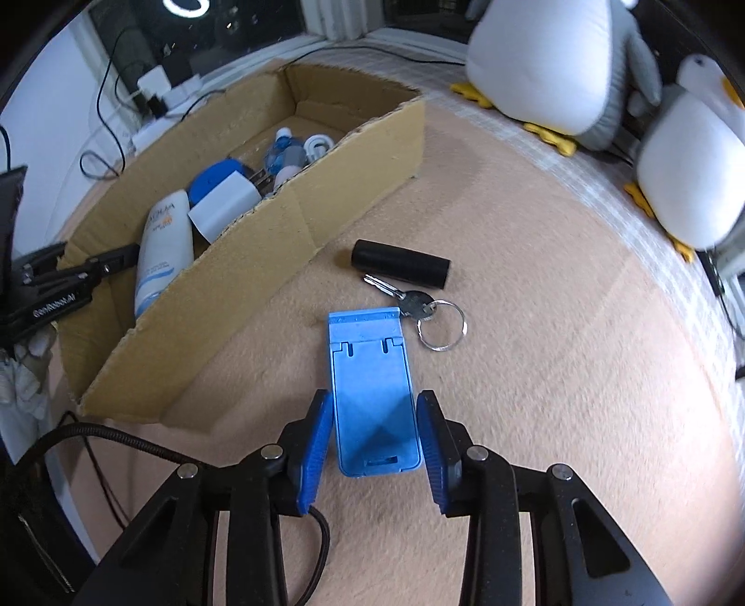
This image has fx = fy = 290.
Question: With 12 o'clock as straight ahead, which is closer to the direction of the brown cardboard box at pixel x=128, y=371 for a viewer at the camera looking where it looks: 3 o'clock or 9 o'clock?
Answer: 9 o'clock

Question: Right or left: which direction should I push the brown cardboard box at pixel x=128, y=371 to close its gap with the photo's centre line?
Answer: right

